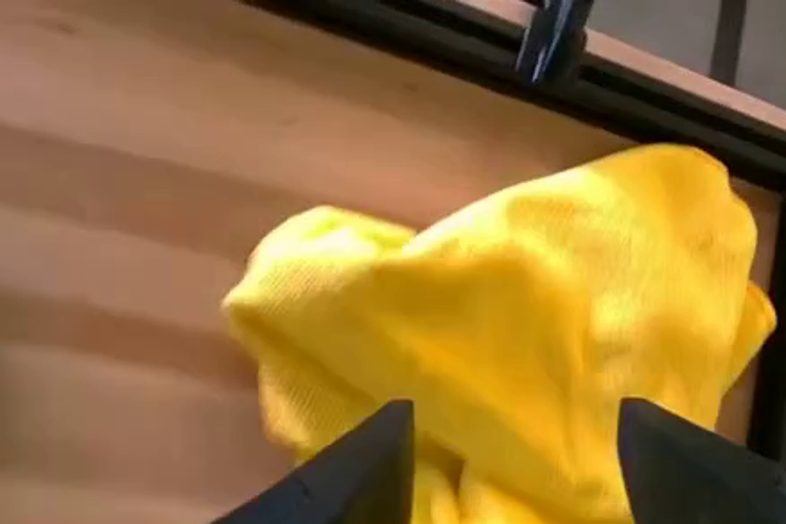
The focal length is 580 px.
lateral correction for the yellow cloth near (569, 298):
Right.
